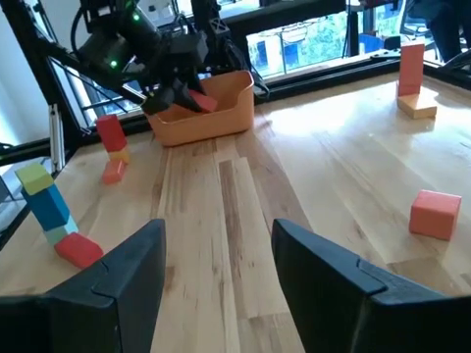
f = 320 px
- If the photo were mistakenly rotated 180 degrees and then flipped left-to-right, which side of centre would the red block @ <77, 249> be on, left or right?
= left
- Which is horizontally closer to the left edge of the image, the orange block @ <435, 210> or the cube @ <46, 202>?
= the cube
- Moving the orange block @ <435, 210> which way, right or left, would make it more off-centre in the picture?
= right
